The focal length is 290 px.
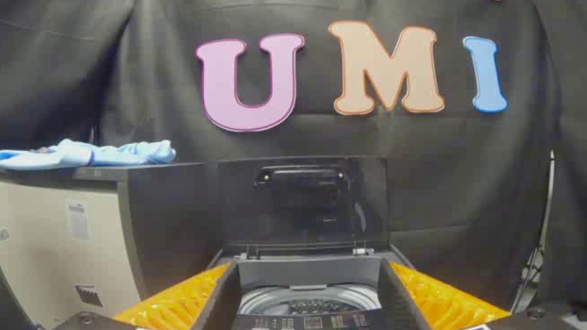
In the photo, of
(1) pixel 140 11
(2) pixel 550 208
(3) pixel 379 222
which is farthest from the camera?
(2) pixel 550 208

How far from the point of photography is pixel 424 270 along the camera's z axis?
0.864m

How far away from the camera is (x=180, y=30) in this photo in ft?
2.592

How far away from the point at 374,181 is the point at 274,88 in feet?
1.340

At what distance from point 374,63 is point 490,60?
476mm

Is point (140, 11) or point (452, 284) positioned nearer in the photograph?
point (140, 11)

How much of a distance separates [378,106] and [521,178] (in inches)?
25.60

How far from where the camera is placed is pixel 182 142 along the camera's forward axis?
0.813m

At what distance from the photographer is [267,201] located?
2.002ft

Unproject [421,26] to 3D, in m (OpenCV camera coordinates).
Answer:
(0.419, -0.526, 0.801)

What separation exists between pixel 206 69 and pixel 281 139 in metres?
0.329

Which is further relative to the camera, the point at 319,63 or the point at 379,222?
the point at 319,63

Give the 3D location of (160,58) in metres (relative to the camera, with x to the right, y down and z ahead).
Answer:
(-0.421, -0.371, 0.791)

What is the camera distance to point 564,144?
796 mm

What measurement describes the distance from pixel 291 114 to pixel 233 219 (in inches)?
14.78

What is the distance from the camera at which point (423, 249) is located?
85.6 centimetres

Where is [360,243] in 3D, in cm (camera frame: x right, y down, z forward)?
(14.5, 20.2, 61.9)

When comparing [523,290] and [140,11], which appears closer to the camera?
[140,11]

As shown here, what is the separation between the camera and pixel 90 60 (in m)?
0.701

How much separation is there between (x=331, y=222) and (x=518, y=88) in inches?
35.85

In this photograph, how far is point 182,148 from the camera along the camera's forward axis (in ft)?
2.669

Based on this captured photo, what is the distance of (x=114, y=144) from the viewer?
0.797 m

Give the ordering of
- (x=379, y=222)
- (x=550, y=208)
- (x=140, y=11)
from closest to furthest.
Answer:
1. (x=379, y=222)
2. (x=140, y=11)
3. (x=550, y=208)
